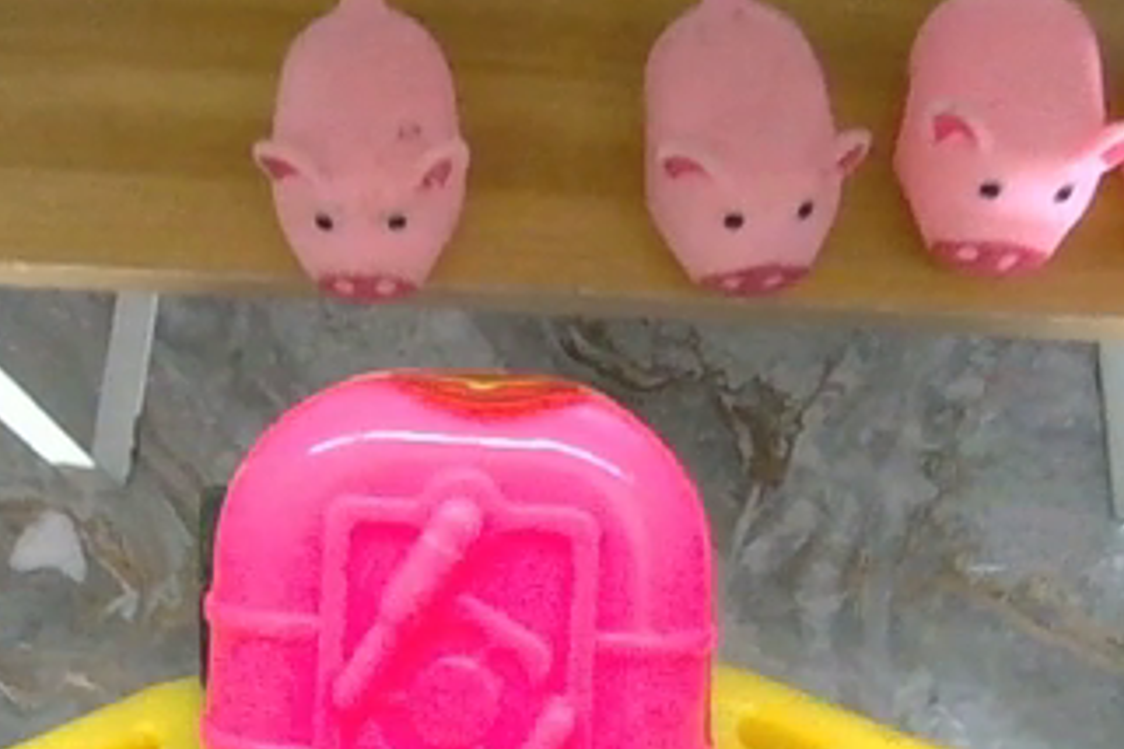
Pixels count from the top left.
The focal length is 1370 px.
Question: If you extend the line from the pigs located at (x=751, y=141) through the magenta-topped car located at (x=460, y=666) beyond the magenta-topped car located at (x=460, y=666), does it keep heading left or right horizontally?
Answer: left

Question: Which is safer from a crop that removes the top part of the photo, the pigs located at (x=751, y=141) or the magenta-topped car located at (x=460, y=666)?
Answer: the magenta-topped car

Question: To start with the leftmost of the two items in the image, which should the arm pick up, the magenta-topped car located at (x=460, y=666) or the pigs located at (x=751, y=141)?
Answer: the magenta-topped car

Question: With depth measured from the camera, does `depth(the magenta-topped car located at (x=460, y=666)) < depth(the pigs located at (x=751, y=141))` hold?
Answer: yes

